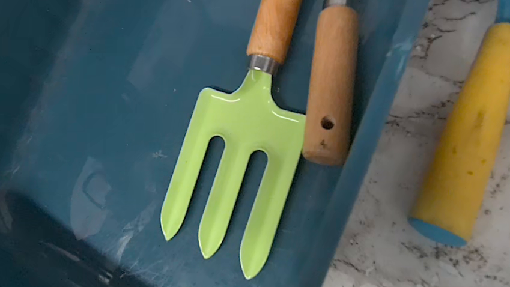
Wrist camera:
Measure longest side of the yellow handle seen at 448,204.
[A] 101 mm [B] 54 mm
A
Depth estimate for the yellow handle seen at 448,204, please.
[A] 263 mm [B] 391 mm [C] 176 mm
C
